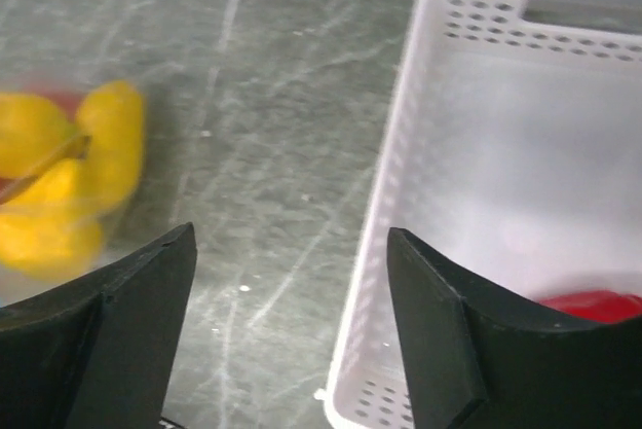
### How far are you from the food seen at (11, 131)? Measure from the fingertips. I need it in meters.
0.268 meters

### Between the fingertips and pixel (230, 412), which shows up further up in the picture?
The fingertips

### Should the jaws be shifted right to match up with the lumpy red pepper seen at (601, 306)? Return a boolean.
True

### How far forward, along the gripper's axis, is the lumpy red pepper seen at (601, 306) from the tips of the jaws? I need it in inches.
1.8 inches

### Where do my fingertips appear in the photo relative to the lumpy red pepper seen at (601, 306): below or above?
Above

